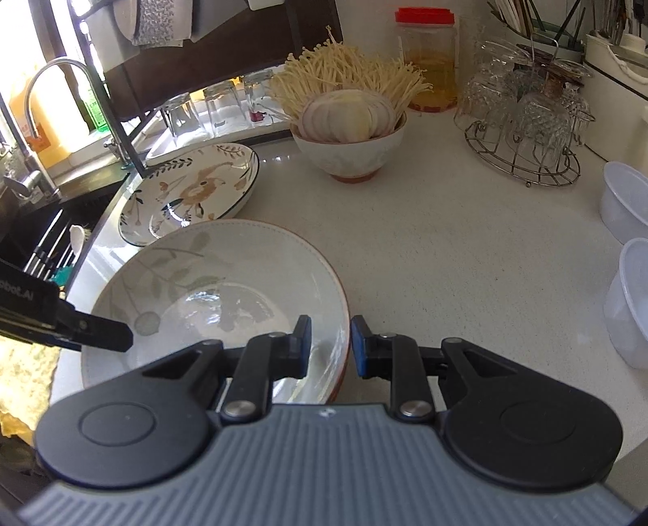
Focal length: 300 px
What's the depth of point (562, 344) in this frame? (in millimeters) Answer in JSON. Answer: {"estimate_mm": 163}
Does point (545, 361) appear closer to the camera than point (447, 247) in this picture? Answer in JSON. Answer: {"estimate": true}
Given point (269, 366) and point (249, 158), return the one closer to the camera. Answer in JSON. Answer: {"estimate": "point (269, 366)"}
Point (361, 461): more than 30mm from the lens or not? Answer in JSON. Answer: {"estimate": true}
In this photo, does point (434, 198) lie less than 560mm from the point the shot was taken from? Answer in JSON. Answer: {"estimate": true}
